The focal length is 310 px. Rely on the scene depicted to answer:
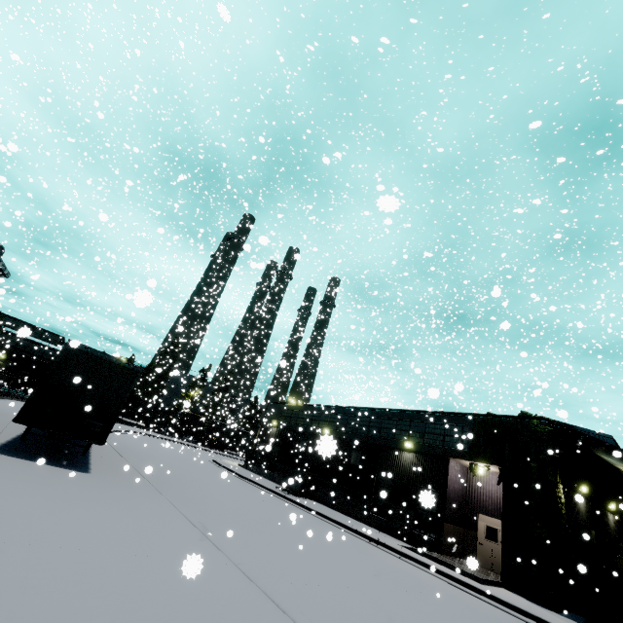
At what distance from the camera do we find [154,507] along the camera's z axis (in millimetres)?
8953

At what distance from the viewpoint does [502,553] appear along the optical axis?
15.0 meters

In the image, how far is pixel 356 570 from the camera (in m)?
10.4

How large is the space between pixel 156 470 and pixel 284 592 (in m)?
13.3

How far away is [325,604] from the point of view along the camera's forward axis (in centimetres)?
694

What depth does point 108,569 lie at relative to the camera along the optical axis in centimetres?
484

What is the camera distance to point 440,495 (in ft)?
60.3

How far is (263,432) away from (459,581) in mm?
26947

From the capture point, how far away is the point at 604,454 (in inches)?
627

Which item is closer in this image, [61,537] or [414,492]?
[61,537]

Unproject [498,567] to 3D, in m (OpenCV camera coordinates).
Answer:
(9.93, 13.54, 16.50)

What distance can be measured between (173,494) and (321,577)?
7373 mm

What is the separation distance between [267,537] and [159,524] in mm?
4675

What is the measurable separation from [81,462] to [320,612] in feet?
33.6

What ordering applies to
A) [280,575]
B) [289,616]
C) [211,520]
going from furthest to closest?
1. [211,520]
2. [280,575]
3. [289,616]

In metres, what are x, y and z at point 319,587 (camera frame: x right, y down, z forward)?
(0.21, 6.92, 7.81)

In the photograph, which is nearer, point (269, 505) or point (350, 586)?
point (350, 586)

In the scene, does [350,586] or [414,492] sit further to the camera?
[414,492]

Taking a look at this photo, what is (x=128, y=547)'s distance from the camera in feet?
19.2

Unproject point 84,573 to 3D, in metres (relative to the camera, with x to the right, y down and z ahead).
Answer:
(-3.29, 3.80, 4.51)

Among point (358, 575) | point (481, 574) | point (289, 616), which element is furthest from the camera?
point (481, 574)

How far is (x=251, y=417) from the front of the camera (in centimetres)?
7981

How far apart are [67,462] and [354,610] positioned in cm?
1043
